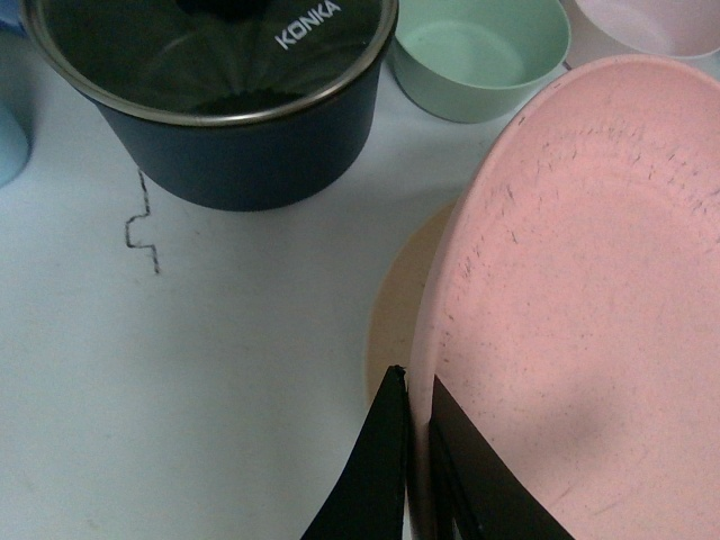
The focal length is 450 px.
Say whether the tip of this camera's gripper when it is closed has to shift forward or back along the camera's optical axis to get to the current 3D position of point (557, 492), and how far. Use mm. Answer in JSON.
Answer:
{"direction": "forward", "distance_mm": 29}

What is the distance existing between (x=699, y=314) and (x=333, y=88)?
6.79 inches

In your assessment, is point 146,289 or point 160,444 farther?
point 146,289

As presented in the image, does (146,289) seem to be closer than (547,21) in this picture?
Yes

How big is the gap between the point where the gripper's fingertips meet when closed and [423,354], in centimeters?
1.9

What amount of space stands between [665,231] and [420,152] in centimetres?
15.7

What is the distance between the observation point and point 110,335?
0.762ft

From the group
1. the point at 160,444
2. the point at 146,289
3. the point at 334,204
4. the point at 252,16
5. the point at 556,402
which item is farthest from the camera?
the point at 334,204

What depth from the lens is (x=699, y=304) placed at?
0.172m

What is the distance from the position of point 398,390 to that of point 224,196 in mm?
189

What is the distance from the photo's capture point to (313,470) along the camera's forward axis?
215mm

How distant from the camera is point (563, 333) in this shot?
0.141 meters

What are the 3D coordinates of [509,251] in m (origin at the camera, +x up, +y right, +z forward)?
(0.008, 0.046, 0.137)

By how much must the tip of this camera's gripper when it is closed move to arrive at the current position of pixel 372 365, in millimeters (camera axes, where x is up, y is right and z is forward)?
(-19, -3, 104)

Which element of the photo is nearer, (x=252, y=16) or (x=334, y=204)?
(x=252, y=16)

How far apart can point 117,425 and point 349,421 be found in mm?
113

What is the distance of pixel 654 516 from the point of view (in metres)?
0.145

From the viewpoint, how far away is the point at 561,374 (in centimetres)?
13.8

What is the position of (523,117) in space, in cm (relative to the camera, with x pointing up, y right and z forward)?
(3.9, 4.0, 10.9)

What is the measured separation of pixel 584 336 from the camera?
5.68 inches

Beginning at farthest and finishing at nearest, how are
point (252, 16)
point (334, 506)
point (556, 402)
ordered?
point (252, 16)
point (556, 402)
point (334, 506)

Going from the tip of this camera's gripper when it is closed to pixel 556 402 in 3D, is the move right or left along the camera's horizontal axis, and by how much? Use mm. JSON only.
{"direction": "right", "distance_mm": 51}

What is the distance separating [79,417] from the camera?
0.710 feet

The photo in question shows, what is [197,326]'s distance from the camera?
0.780 feet

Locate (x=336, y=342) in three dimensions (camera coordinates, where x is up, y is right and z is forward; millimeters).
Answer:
(-35, -12, 239)

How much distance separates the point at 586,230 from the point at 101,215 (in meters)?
0.250

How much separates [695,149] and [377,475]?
0.592ft
